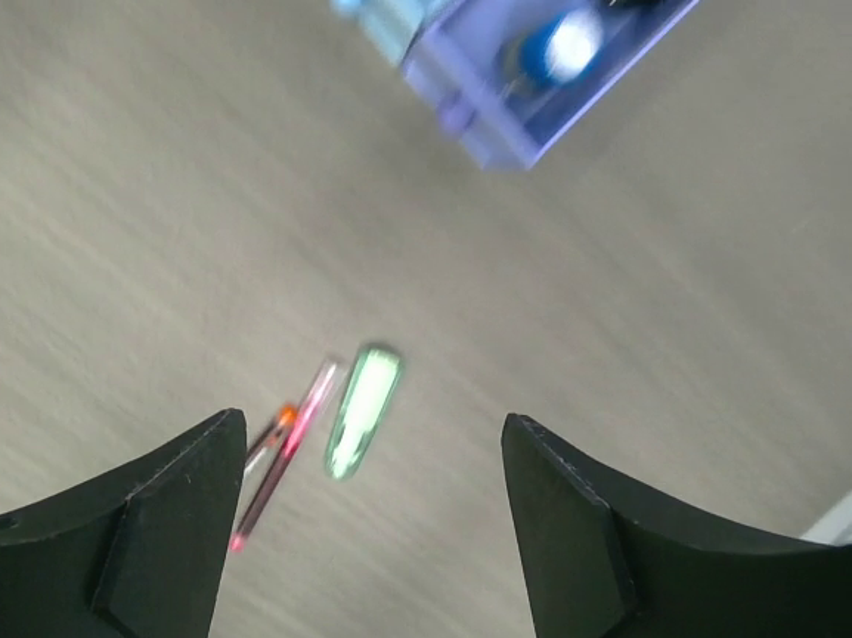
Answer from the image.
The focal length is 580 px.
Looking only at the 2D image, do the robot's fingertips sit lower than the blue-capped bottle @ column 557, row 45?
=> Yes
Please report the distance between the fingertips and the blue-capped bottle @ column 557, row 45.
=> Roughly 202 mm
